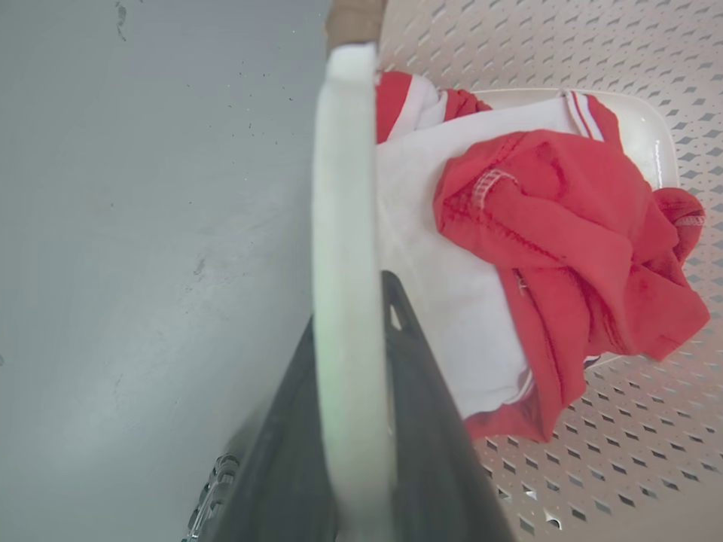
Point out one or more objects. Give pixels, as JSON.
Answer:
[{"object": "white side handle", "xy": [344, 189]}]

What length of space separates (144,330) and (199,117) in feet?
0.844

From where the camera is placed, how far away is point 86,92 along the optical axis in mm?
408

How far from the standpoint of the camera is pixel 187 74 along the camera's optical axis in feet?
1.383

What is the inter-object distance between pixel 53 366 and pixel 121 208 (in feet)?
0.649

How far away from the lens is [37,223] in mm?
413

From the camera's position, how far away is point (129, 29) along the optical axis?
0.406 meters

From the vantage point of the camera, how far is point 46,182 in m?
0.411

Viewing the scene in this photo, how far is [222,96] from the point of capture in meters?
0.430

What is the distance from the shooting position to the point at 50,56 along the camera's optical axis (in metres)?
0.398

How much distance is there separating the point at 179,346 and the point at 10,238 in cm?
22.4

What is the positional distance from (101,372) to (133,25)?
40.0cm

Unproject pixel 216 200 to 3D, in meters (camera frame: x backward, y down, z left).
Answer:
(-0.439, -0.084, 0.171)

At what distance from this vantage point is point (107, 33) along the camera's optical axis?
1.323 ft

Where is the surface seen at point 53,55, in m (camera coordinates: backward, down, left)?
(-0.398, -0.242, 0.346)
